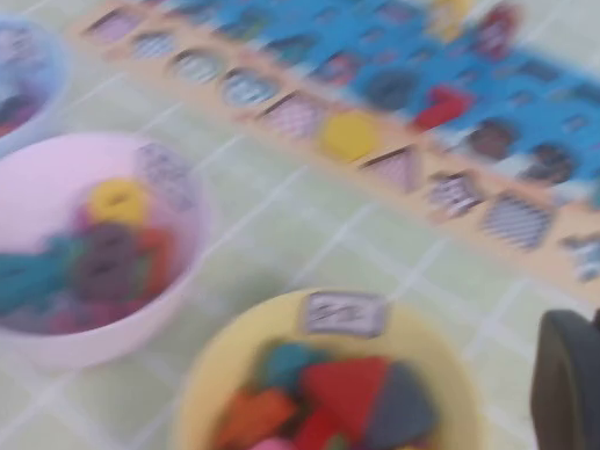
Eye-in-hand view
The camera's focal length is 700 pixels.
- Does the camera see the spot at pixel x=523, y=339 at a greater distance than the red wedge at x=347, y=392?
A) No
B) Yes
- B) Yes
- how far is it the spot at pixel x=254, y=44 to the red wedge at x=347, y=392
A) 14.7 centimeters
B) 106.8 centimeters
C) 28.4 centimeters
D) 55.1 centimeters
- C) 28.4 centimeters
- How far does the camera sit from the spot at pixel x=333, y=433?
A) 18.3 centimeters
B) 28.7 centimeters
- B) 28.7 centimeters
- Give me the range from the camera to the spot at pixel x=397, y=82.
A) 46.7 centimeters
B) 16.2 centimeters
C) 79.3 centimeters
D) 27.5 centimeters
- A) 46.7 centimeters
